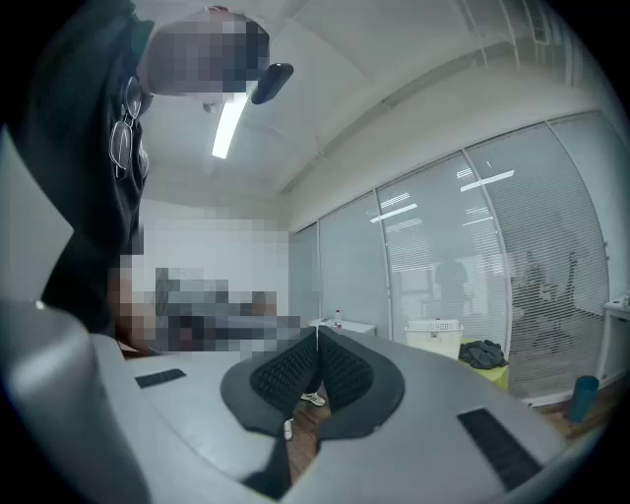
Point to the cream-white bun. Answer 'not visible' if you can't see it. not visible
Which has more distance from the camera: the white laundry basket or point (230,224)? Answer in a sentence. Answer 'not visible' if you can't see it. Of point (230,224) and the white laundry basket, the camera is farther from point (230,224).
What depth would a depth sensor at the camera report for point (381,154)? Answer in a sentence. Judging by eye, point (381,154) is 1.65 metres from the camera.
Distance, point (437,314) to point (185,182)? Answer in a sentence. A straight line from point (437,314) to point (185,182) would be 4.11 metres long.
